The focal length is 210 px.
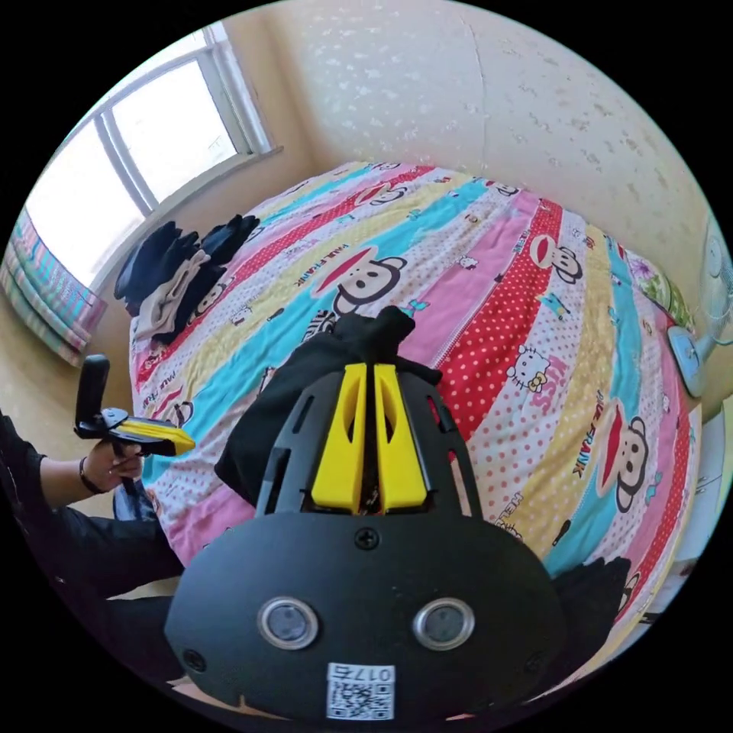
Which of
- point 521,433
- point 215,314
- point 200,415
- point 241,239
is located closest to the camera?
point 521,433

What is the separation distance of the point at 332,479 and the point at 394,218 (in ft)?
2.084

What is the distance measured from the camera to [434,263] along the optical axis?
39.0cm

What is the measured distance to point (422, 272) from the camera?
0.381 m

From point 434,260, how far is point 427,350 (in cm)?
22.5

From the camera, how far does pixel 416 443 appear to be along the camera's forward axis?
0.074 m

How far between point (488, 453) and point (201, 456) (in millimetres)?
431

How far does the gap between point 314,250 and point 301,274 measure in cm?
9.0

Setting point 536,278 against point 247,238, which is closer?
point 536,278

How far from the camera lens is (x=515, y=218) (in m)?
0.457

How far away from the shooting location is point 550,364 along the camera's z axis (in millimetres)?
255

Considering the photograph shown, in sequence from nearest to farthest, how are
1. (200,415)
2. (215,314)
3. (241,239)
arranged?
1. (200,415)
2. (215,314)
3. (241,239)

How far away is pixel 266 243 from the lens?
0.550m

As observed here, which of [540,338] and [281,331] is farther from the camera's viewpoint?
[281,331]

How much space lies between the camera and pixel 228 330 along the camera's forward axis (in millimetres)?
398

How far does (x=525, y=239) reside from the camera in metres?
0.404

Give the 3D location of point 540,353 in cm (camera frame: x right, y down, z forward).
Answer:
(27.3, -3.2, 26.8)

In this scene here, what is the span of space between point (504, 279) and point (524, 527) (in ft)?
1.403

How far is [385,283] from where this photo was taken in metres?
0.376

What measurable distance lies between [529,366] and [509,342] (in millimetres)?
49

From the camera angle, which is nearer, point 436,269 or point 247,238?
point 436,269

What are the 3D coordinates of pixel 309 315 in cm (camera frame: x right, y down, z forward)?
(-10.5, -10.7, 37.4)

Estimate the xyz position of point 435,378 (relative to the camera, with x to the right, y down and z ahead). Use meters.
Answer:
(0.088, 0.005, 0.265)
